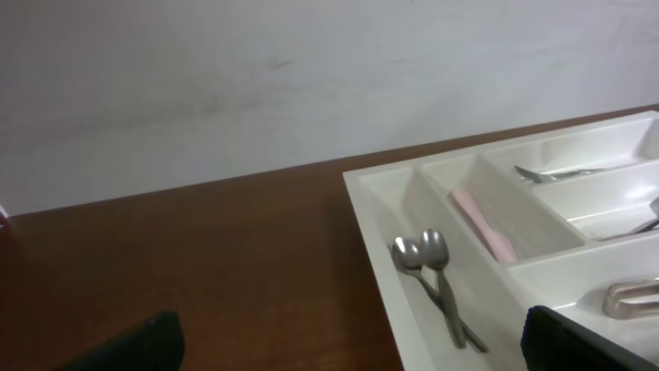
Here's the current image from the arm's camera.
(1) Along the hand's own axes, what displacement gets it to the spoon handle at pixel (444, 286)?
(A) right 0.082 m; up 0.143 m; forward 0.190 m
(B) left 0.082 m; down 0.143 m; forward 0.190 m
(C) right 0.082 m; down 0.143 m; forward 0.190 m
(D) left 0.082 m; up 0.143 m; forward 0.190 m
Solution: C
